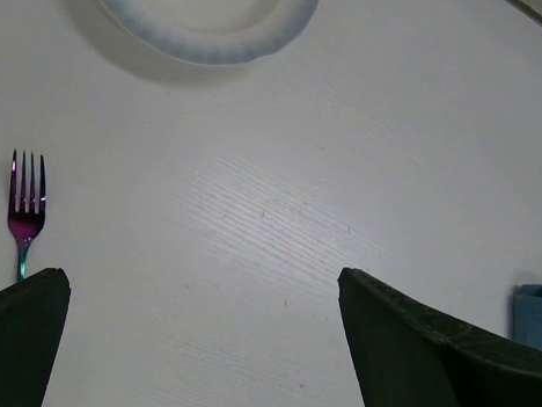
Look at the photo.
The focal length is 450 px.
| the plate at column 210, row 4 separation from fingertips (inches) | 13.2 |
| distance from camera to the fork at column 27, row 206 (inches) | 13.4 |
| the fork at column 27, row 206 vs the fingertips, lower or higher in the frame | higher |
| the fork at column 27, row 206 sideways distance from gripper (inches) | left: 5.5 |
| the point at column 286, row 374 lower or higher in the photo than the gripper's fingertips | lower |
